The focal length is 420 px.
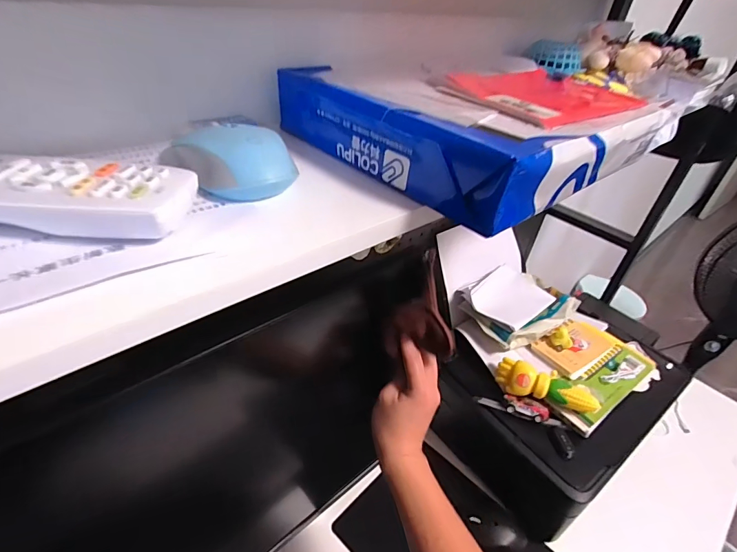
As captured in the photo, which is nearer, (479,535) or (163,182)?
(163,182)

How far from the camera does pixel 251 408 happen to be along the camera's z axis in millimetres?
638

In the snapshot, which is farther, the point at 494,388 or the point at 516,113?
the point at 494,388

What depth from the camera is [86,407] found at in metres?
0.546

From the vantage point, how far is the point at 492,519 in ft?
1.918

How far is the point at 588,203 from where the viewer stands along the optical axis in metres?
1.236

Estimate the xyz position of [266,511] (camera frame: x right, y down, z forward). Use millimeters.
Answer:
(-150, 346, 611)

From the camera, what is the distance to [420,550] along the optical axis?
0.360 m

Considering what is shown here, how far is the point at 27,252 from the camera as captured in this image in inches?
7.47

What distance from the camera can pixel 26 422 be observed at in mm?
510

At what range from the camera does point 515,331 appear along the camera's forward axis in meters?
0.633

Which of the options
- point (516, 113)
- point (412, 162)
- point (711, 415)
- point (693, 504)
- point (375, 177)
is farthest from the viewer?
point (711, 415)

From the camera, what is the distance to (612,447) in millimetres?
595

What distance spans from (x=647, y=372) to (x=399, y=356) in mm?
502

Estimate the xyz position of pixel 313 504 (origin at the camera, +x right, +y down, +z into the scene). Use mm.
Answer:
(-81, 337, 612)

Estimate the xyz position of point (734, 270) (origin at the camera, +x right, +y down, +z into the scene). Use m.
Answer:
(0.864, -0.014, 0.979)

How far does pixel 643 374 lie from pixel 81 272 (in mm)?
778

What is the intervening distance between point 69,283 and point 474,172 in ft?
0.678

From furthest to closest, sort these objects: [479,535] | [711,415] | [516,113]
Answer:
[711,415], [479,535], [516,113]

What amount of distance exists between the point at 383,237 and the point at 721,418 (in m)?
0.923

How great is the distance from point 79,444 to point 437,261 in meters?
0.566

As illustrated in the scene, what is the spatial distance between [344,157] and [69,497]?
22.11 inches

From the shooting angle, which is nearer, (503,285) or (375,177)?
(375,177)
